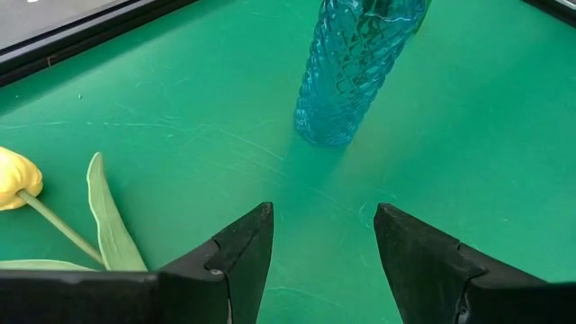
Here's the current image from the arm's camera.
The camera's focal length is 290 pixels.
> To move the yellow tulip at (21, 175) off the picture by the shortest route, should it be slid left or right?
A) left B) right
A
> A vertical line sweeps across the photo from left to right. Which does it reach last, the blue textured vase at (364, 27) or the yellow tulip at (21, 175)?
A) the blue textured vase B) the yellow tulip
A
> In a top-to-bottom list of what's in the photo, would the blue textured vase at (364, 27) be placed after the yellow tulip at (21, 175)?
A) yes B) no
B
